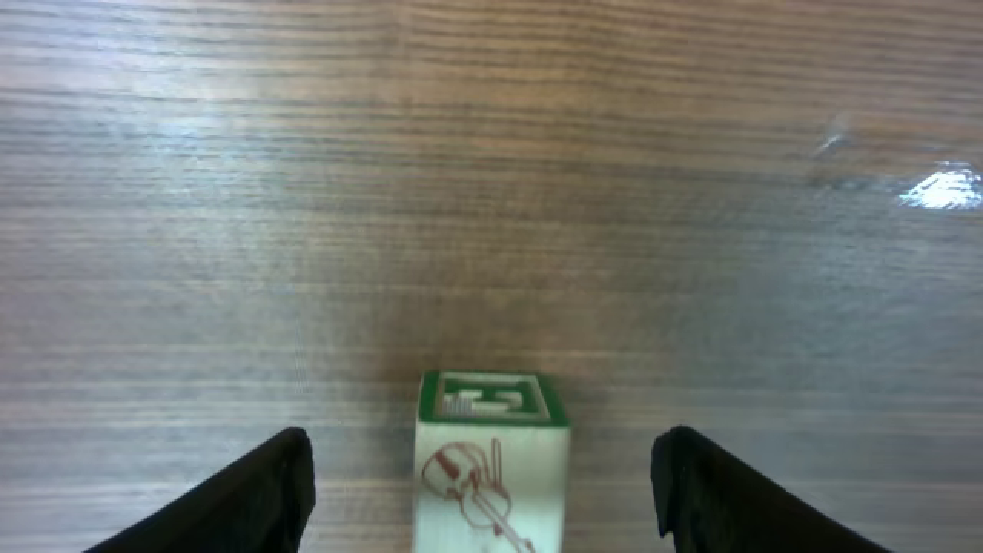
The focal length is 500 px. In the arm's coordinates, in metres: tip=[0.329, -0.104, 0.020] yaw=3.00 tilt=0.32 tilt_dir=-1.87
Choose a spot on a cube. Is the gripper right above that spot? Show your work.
Cube: at (493, 424)
Spot straight below the gripper: (488, 454)
Error right in the picture ≈ 0.000 m
Error up in the picture ≈ 0.007 m
Picture right, in the arm's axes = (cos(yaw), sin(yaw)) = (cos(3.00), sin(3.00)) = (-0.990, 0.141)
Picture up, in the arm's axes = (-sin(yaw), cos(yaw)) = (-0.141, -0.990)
Move = error right × picture right + error up × picture up = 0.000 × (-0.990, 0.141) + 0.007 × (-0.141, -0.990) = (-0.001, -0.007) m
New position = tip + move = (0.329, -0.104) + (-0.001, -0.007) = (0.328, -0.111) m
Length of the move = √((-0.001)² + (-0.007)²) = 0.007 m
Lined up (within 0.02 m)? 0.007 < 0.02, so yes
